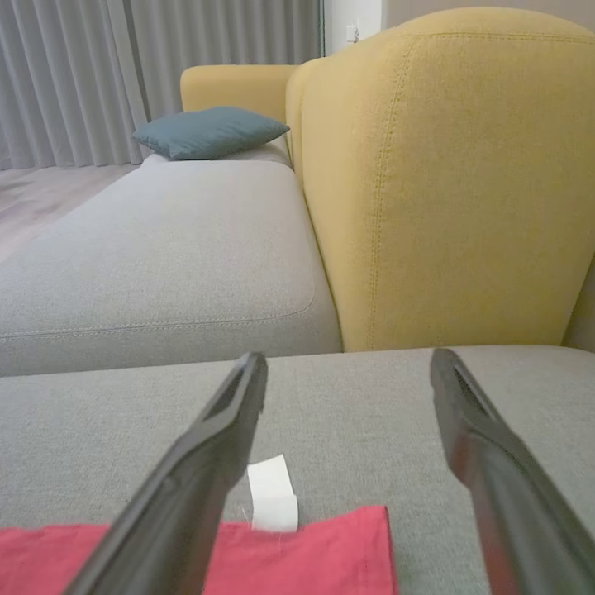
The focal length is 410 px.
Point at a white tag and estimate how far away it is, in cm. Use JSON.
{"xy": [273, 495], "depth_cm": 25.1}
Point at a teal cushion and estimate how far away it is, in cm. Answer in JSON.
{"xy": [210, 130], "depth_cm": 146.6}
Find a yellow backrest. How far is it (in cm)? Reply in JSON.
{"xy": [458, 182], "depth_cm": 42.5}
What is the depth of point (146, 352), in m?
0.522
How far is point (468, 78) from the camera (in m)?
0.385
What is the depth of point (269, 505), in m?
0.238
